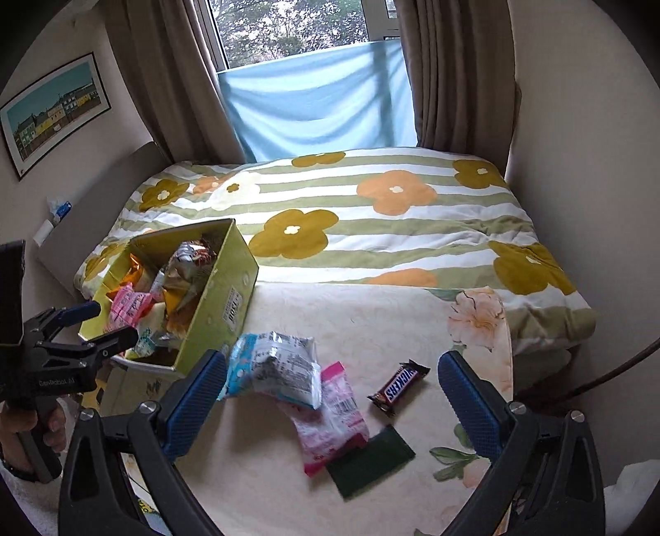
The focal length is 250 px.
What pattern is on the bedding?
stripes with large flowers
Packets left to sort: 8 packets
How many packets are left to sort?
8 packets
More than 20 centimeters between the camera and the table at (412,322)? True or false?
True
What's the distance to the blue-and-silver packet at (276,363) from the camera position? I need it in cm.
27.4 centimeters, roughly.
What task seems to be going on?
Snack packets are being moved between the table and a box.
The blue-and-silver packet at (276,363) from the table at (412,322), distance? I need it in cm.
Roughly 20.2 centimeters.
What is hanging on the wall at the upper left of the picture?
a framed picture
